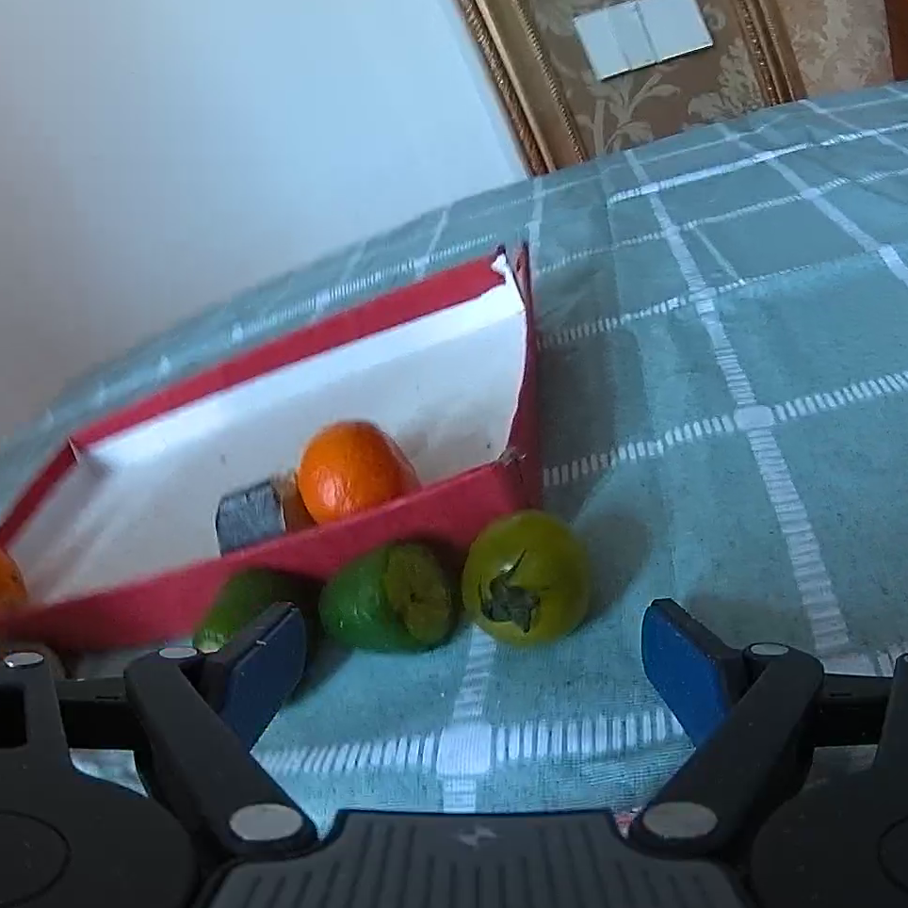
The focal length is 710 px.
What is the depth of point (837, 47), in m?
0.842
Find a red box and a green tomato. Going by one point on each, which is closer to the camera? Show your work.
Red box: pixel (431, 361), depth ~ 34.7 cm
Green tomato: pixel (526, 582), depth ~ 16.1 cm
Depths: 16.1 < 34.7
Closer: green tomato
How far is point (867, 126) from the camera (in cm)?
43.6
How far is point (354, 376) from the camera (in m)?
0.372
